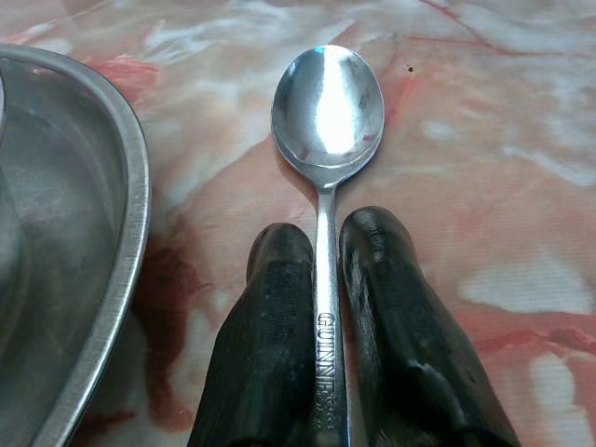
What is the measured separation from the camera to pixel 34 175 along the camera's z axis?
130 mm

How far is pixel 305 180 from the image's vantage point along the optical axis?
0.435ft

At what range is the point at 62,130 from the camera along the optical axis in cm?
12.9

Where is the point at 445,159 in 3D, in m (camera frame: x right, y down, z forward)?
(0.052, -0.021, 0.134)

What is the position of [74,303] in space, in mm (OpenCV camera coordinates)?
(-66, 25, 109)

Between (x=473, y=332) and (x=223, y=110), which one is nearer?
(x=473, y=332)

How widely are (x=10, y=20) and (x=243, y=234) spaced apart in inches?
8.58

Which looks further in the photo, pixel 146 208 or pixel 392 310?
pixel 146 208

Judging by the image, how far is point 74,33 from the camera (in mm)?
207

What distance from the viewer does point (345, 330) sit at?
102 mm

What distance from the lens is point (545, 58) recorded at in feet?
0.56

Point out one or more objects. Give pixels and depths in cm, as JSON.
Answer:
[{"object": "spoon", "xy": [328, 111], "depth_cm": 13.4}]

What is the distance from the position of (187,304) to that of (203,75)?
0.12 metres

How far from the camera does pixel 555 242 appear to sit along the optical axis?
0.368ft

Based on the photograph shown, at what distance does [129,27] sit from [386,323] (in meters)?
0.22

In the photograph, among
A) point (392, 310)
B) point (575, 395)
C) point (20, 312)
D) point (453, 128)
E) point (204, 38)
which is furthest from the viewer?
point (204, 38)

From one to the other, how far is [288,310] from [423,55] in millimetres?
156

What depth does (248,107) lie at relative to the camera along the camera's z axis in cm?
15.8
